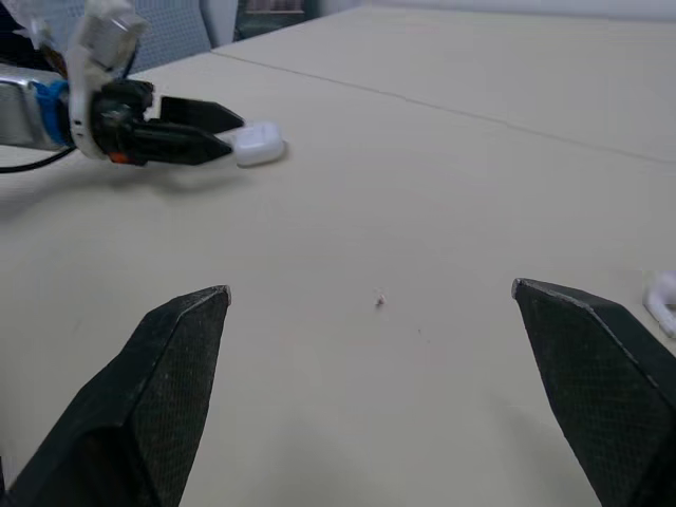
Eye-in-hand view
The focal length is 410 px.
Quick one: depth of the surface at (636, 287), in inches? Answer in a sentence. The camera is 7.5 inches from the surface at (636, 287).
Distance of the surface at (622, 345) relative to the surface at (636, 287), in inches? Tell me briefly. Straight line: 6.2 inches.
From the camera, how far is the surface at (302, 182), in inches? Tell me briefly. Close to 12.2 inches.
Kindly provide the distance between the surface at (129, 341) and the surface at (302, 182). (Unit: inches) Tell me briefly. 9.7 inches
